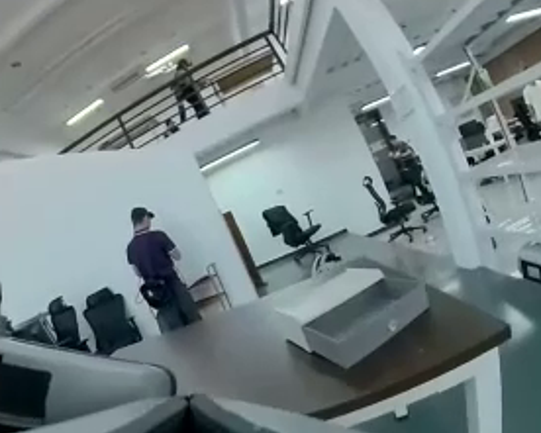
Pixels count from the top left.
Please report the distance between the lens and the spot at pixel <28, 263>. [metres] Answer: 3.040
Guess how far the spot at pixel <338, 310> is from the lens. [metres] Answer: 0.657
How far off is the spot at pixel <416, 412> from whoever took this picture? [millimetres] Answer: 1189
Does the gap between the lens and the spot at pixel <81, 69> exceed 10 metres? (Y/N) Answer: N.
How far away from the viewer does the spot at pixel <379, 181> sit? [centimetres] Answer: 619.5
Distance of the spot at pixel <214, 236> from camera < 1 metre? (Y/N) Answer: N.
